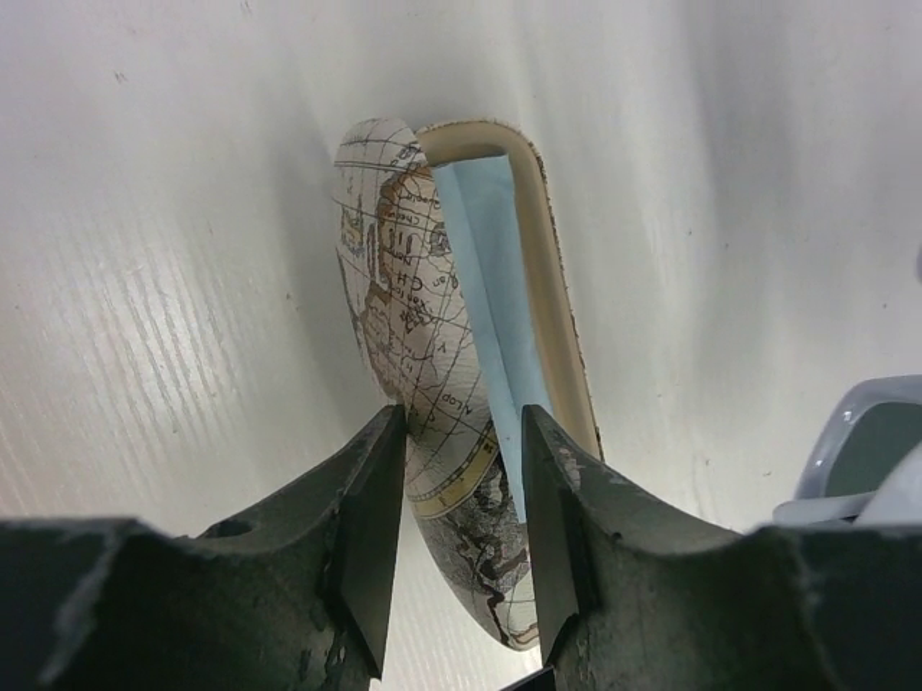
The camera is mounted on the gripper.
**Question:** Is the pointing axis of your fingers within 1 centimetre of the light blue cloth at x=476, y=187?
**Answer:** No.

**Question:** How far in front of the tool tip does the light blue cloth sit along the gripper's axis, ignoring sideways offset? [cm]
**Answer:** Approx. 7.4 centimetres.

